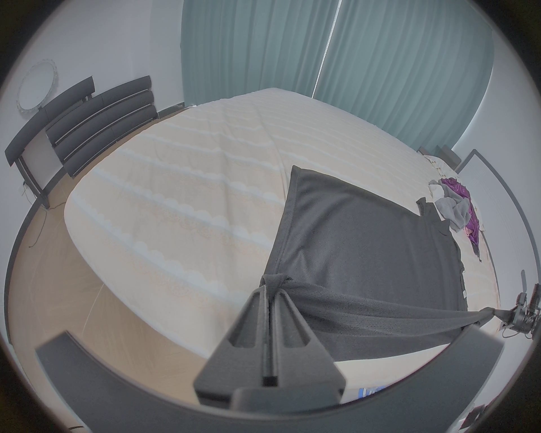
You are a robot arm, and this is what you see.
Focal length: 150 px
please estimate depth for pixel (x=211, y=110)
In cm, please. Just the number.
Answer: 43.1
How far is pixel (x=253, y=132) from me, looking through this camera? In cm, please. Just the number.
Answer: 35.7
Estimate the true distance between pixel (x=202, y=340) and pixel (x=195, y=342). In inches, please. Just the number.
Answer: 0.3
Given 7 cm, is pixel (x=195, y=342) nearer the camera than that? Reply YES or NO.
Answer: NO
